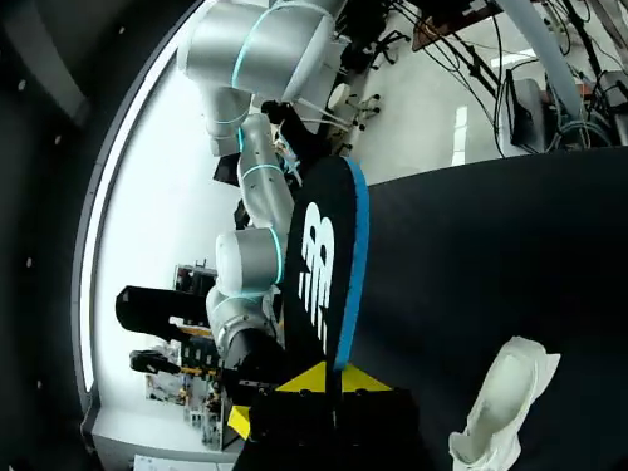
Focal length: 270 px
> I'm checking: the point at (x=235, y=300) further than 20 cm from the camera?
Yep.
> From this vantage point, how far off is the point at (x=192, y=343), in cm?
244.0 cm.
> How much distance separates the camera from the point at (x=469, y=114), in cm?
143.2 cm.
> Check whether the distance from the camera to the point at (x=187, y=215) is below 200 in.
Yep.
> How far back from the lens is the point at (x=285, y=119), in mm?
2105 mm.
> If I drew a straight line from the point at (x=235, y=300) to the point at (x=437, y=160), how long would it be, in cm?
168.6 cm.
